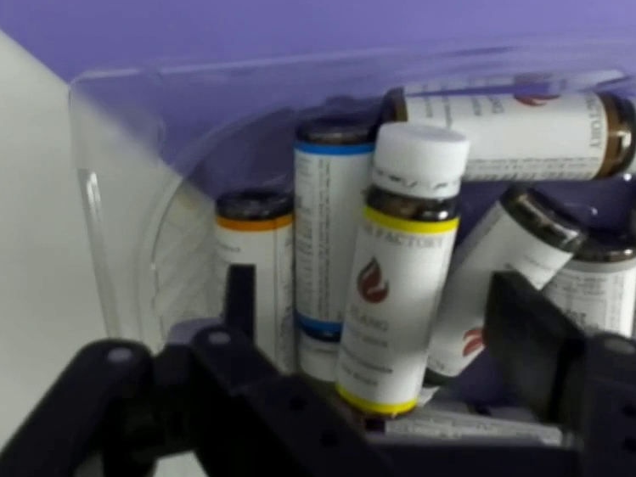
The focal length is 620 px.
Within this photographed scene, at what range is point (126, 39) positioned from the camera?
18.0cm

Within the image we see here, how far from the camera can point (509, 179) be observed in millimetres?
174

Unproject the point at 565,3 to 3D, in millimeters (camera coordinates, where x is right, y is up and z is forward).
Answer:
(68, 65, 178)

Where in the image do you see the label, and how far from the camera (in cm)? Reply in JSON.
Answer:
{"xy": [392, 312], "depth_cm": 15.8}

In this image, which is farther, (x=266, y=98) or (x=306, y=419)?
(x=266, y=98)

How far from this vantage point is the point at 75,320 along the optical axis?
21.2cm

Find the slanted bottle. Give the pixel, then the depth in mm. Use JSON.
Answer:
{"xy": [468, 296], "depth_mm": 175}

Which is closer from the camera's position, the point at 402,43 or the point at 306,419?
the point at 306,419

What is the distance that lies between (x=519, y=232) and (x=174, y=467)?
0.150 m

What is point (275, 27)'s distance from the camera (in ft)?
0.588

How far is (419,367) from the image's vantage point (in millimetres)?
167

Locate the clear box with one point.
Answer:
(87, 187)

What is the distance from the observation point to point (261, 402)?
3.75 inches

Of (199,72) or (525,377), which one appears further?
(199,72)

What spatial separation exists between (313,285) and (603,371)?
0.083 meters

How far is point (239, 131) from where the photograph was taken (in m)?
0.189

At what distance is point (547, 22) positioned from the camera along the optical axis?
0.180 meters

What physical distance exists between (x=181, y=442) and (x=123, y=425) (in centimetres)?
1.7

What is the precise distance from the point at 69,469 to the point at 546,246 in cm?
12.5

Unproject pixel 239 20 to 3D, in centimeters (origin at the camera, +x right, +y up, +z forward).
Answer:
(-2.3, 6.3, 17.9)
